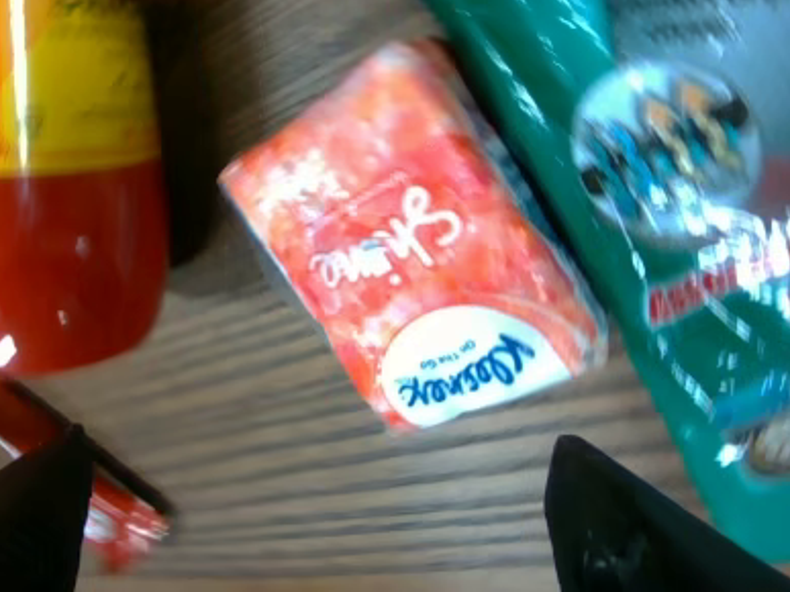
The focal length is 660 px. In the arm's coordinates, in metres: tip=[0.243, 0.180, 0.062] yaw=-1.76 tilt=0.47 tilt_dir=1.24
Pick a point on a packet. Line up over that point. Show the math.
Packet: at (439, 288)
Spot straight below the gripper: (423, 321)
Offset right in the picture ≈ 0.003 m
Offset up in the picture ≈ 0.008 m
Picture right, in the arm's axes = (cos(yaw), sin(yaw)) = (cos(-1.76), sin(-1.76)) = (-0.188, -0.982)
Picture up, in the arm's axes = (-sin(yaw), cos(yaw)) = (0.982, -0.188)
Move = offset right * picture right + offset up * picture up = 0.003 * (-0.188, -0.982) + 0.008 * (0.982, -0.188) = (0.007, -0.004) m
Target = tip + move = (0.243, 0.180) + (0.007, -0.004) = (0.250, 0.176) m
Distance to move = sqrt(0.007^2 + (-0.004)^2) = 0.008 m
Lined up before the move (within 0.02 m)? 0.008 < 0.02, so yes
